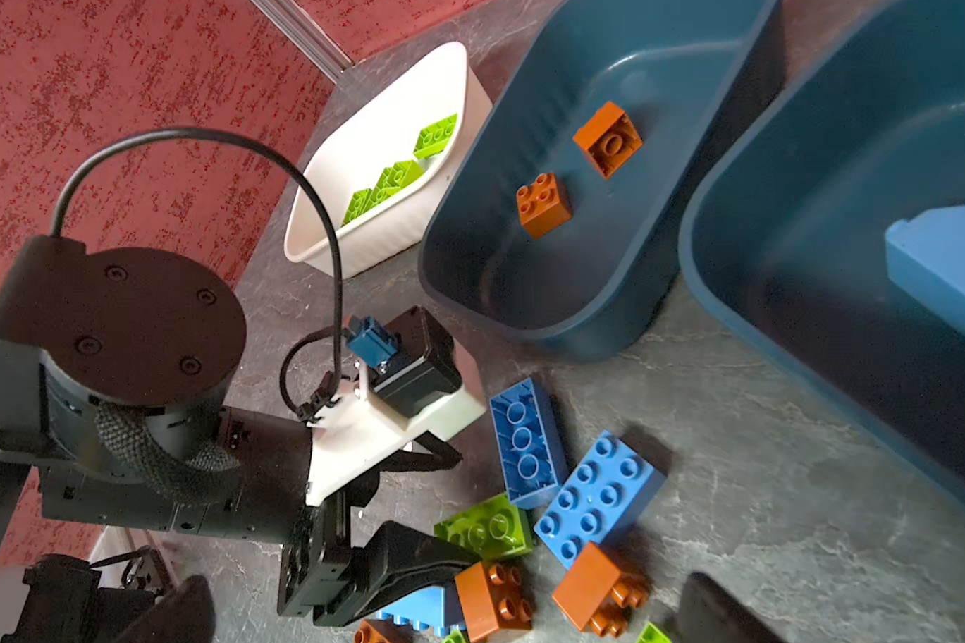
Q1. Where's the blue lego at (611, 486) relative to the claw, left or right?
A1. right

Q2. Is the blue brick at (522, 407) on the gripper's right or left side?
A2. right

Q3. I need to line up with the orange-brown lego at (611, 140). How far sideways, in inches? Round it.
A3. right by 5 in

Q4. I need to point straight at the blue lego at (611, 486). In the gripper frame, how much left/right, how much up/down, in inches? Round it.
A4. right by 3 in and down by 3 in

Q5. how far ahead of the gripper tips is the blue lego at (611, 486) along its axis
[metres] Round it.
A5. 0.11 m

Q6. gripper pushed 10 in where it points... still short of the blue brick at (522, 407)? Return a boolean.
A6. false

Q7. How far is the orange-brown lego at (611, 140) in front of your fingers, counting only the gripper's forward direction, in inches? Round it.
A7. 11 in

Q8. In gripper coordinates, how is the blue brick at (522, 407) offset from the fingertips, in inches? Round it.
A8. right by 2 in, down by 3 in and forward by 7 in

